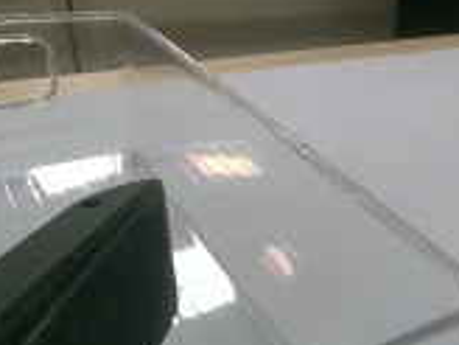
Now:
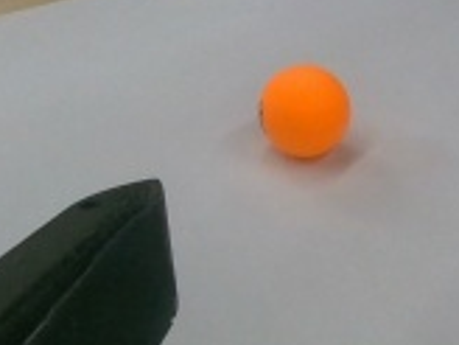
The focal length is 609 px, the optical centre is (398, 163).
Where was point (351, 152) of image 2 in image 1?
out of view
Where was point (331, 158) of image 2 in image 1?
out of view
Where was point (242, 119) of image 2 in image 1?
out of view
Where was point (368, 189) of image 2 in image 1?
out of view
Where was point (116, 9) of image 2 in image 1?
out of view
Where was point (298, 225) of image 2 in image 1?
out of view
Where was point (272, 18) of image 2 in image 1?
out of view
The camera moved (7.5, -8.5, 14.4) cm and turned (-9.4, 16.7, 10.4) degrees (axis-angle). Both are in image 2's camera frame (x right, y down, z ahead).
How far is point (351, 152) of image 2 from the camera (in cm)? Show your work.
Same point in image 1: out of view, so can't triangulate
Depth ≈ 28.2 cm
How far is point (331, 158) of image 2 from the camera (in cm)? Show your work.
Same point in image 1: out of view, so can't triangulate
Depth ≈ 27.7 cm
